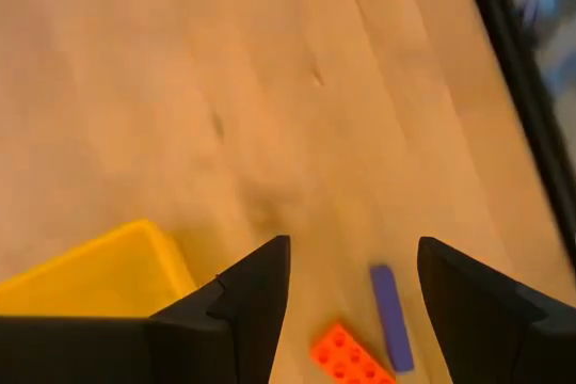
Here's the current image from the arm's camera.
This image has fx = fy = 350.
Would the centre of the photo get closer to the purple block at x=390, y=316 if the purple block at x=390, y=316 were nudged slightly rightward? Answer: no
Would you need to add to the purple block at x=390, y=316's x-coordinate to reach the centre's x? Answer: no
